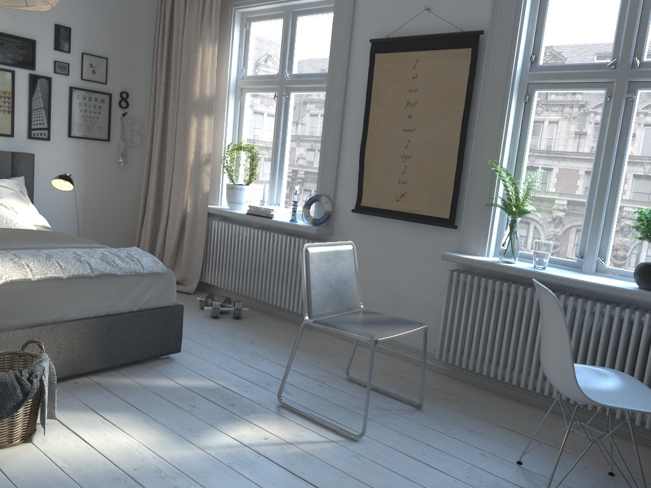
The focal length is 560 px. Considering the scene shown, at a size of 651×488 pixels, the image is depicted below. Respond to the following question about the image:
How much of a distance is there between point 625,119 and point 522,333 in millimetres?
1216

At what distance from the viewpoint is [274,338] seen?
380 centimetres

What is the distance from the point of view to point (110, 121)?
4961 millimetres

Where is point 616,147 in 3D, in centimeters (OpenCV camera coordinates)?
(149, -55, 288)

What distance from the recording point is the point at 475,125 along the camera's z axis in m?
3.26

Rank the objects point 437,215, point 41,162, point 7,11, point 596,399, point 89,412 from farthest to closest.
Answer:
point 41,162, point 7,11, point 437,215, point 89,412, point 596,399

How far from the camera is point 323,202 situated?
3.99 meters

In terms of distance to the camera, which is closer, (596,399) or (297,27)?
(596,399)

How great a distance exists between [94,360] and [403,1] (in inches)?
110

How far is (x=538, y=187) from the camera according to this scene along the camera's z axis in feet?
10.3

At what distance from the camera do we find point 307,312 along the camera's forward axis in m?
2.71

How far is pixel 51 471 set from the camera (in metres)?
2.02

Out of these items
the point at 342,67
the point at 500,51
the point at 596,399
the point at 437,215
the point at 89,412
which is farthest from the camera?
the point at 342,67

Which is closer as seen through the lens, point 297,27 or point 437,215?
point 437,215

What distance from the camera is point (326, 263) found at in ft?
9.28

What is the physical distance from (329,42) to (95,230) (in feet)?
8.71

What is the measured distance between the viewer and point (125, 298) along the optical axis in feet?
9.57

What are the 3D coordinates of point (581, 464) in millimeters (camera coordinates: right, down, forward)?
(1126, 924, 2481)

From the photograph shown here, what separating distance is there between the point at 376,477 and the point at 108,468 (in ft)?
3.31

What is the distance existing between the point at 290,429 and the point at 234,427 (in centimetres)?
25

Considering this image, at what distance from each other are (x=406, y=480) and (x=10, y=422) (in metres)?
1.53

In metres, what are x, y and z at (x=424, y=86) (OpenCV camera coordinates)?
(0.61, -1.02, 3.44)

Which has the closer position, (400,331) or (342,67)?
(400,331)
